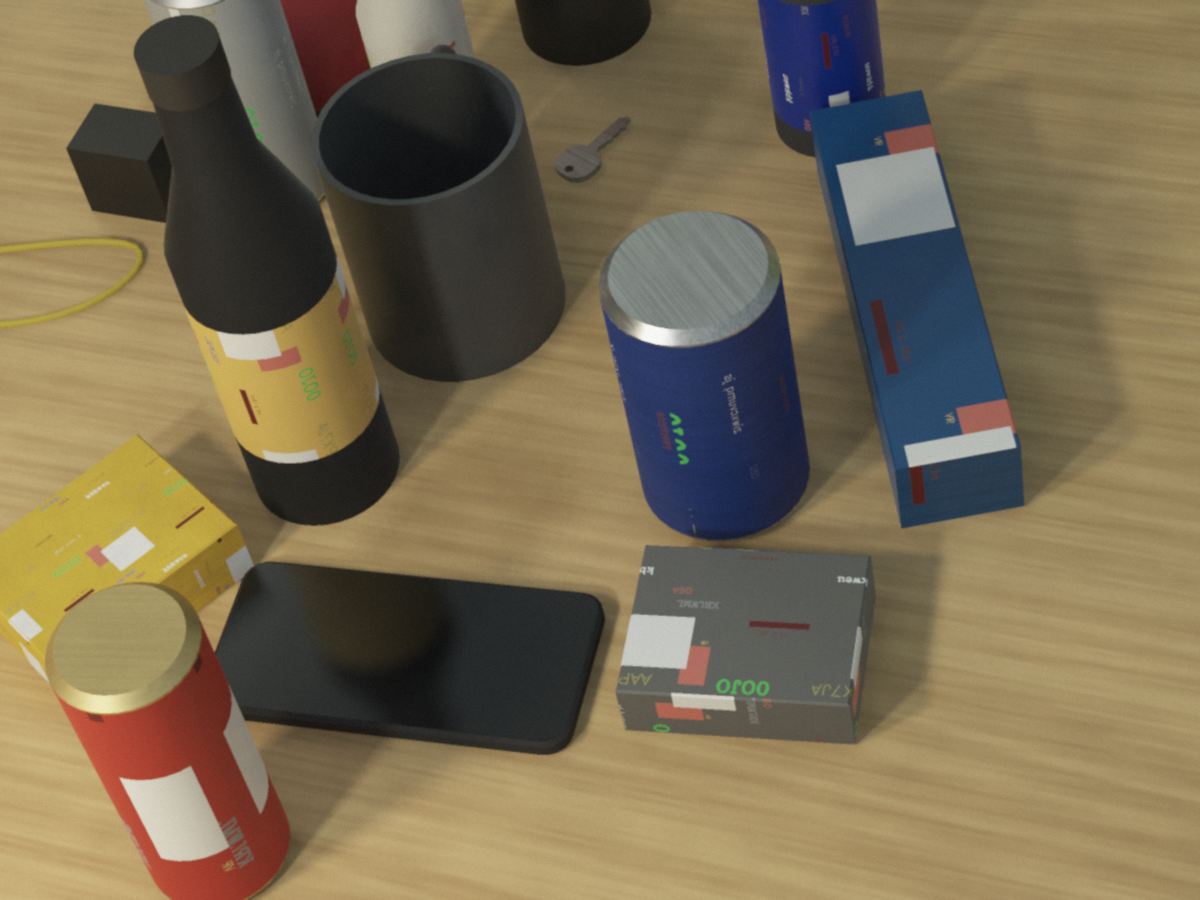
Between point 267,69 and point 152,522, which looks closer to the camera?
point 152,522

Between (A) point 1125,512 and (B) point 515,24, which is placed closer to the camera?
(A) point 1125,512

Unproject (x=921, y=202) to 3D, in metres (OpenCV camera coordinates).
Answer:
(0.129, -0.099, 1.129)

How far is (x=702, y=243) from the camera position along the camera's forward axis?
3.332 ft

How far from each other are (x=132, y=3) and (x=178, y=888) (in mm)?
509

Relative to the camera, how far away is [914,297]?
43.19 inches

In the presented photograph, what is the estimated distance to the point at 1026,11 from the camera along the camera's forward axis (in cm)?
124.5

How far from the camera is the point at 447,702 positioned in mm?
1044

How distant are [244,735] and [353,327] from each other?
6.98 inches

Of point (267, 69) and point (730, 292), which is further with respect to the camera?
point (267, 69)

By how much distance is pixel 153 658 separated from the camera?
91.8cm

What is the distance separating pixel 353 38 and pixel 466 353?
0.580 feet

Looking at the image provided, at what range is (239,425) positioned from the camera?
1083 mm

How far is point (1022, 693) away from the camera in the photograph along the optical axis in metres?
1.018

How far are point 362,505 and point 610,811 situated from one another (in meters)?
0.179

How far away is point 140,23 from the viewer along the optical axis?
1.332 meters

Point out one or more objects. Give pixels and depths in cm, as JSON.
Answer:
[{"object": "phone", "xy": [410, 656], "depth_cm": 106.0}, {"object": "bottle", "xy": [264, 292], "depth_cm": 101.6}]

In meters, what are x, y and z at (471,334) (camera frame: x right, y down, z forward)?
(-0.052, -0.047, 1.135)
